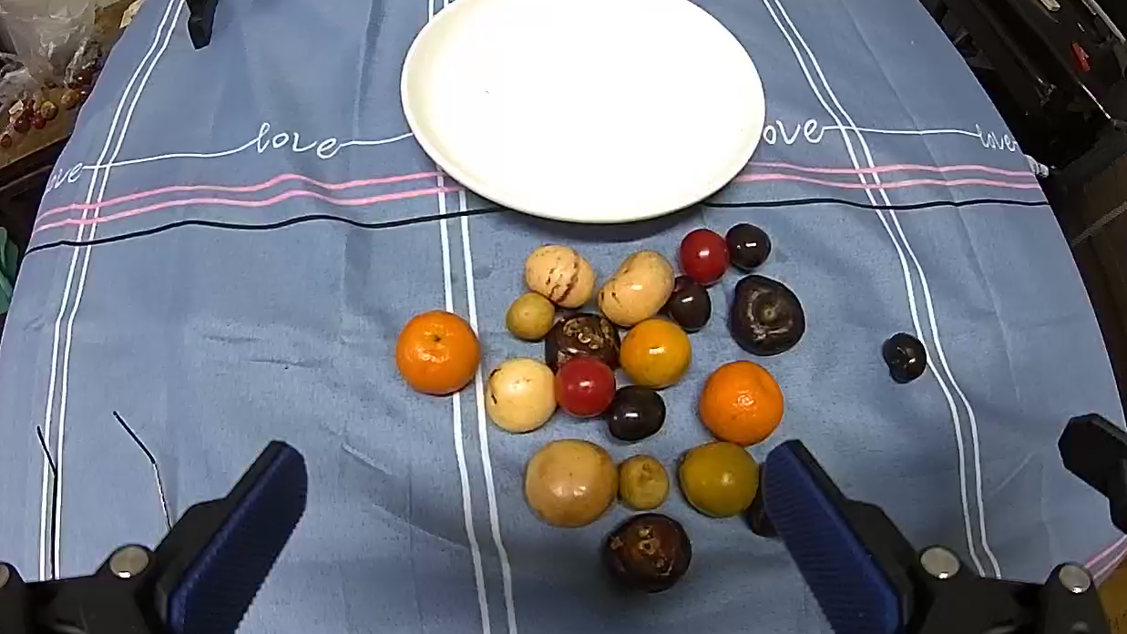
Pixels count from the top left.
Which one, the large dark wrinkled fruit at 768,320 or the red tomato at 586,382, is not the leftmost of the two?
the large dark wrinkled fruit
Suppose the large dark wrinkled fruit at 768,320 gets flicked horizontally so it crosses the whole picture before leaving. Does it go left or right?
left
